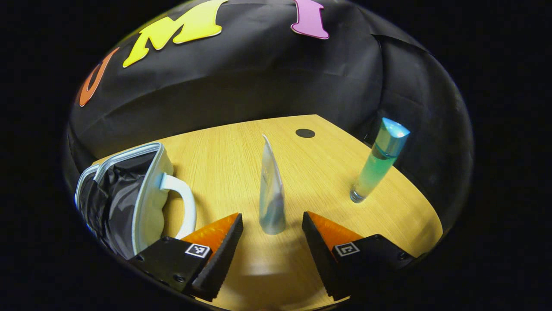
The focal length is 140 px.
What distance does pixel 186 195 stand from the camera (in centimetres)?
14.3

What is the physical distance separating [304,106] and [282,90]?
11.2 centimetres

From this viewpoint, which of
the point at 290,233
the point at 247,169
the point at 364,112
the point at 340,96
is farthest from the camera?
the point at 364,112

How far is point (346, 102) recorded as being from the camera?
0.485 metres

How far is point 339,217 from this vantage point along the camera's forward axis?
0.164m

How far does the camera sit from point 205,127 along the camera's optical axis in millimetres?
393

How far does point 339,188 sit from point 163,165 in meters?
0.297

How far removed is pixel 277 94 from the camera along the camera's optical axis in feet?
1.305

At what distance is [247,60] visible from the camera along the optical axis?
29.1 cm

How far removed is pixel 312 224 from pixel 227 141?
0.295 m

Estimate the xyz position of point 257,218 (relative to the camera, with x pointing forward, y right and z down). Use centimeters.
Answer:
(16.6, -2.3, 9.2)

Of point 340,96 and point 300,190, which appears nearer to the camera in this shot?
point 300,190

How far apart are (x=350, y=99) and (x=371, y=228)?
563 millimetres

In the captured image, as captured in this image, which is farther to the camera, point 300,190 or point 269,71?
point 269,71

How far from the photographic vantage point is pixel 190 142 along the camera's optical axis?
1.084ft

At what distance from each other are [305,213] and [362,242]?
78 mm

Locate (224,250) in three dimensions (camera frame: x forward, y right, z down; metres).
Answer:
(0.075, -0.038, 0.077)

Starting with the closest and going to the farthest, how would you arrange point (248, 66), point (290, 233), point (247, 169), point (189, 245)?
point (189, 245) < point (290, 233) < point (247, 169) < point (248, 66)

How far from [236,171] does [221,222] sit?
0.136m

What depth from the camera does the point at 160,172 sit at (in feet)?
0.520

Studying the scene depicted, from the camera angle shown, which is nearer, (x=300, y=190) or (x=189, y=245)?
(x=189, y=245)

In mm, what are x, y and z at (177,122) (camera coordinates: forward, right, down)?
(339, -306, -128)

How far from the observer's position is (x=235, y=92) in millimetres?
351
